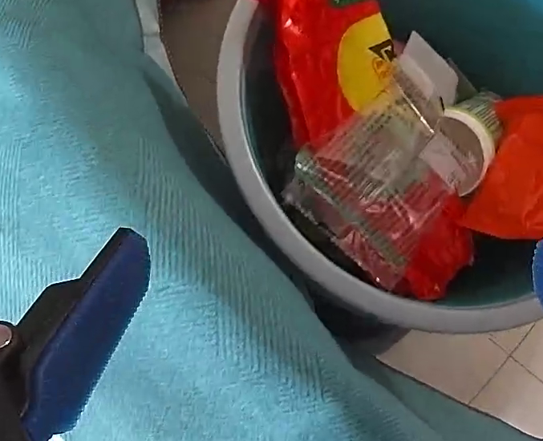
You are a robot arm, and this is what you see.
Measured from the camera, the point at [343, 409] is 14.6 centimetres away.
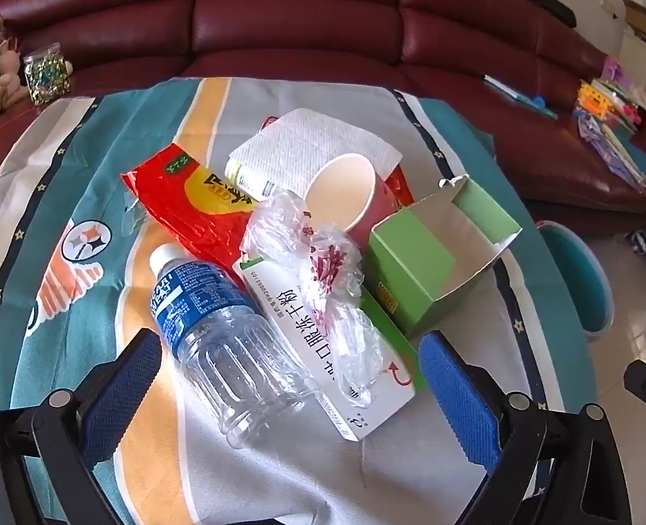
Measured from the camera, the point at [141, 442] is 17.4 centimetres away.
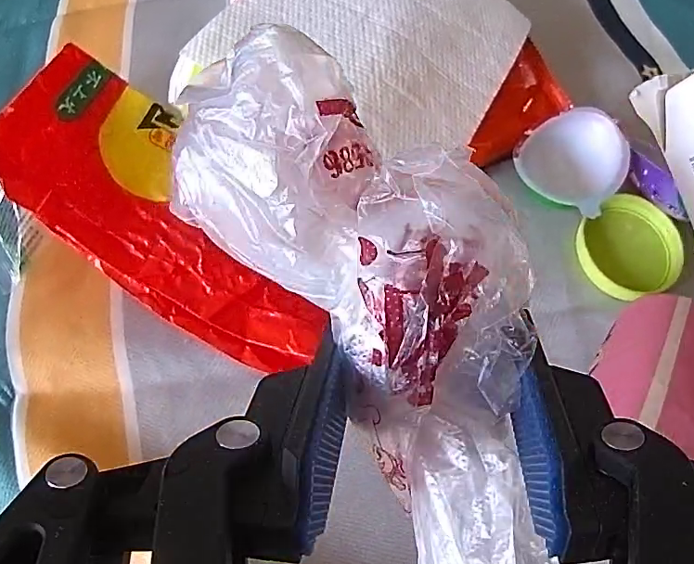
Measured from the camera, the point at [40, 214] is 21.2 centimetres away.
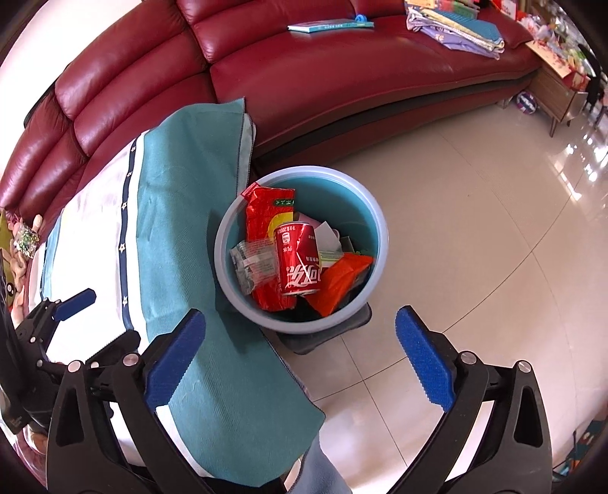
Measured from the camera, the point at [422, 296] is 62.9 centimetres away.
